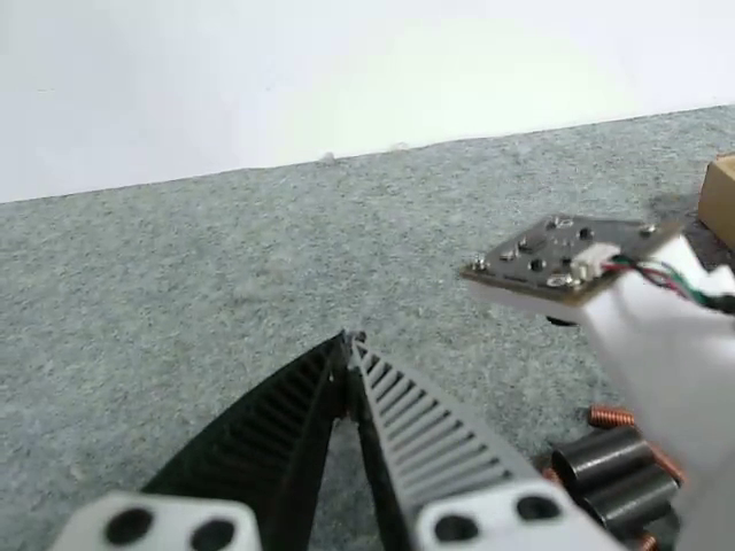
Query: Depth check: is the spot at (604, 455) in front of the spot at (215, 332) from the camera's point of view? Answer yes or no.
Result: yes
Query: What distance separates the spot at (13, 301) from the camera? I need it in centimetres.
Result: 36.1
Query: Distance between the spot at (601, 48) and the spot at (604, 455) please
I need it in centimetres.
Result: 34.2
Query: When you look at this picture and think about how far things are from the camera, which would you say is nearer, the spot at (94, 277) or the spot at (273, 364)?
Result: spot at (273, 364)
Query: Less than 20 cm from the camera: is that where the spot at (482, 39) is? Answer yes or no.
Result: no
